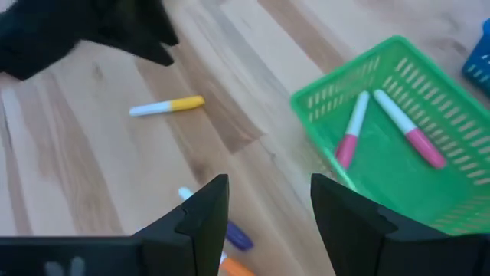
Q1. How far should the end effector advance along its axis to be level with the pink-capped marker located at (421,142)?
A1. 10.6 cm.

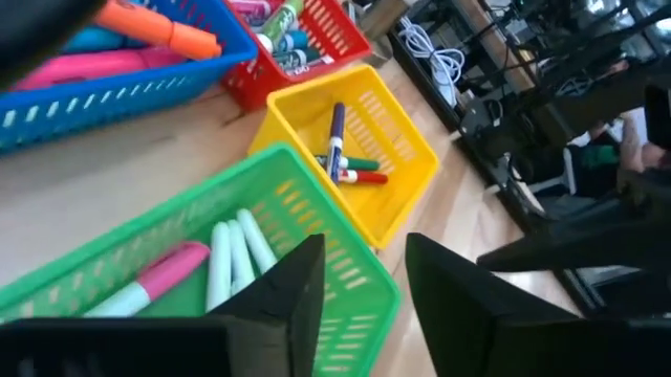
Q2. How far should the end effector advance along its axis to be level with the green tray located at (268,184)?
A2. 8.9 cm.

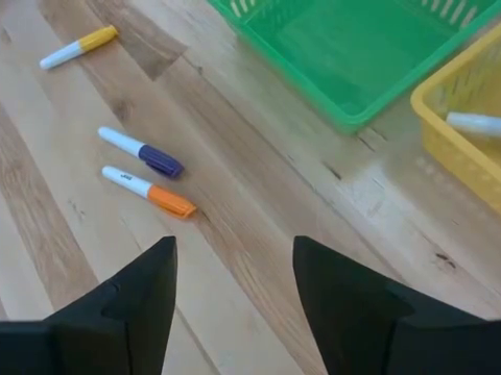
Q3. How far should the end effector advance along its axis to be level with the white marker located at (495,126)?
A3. 7.7 cm.

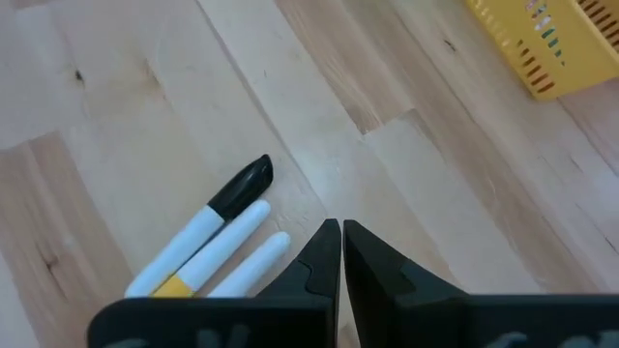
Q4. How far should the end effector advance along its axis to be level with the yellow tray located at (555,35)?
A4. 11.3 cm.

